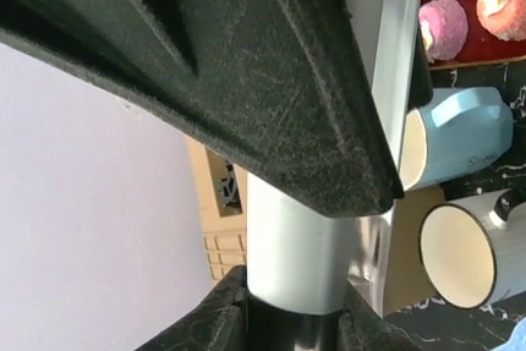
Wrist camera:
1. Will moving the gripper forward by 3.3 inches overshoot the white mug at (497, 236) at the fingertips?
no
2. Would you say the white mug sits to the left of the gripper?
no
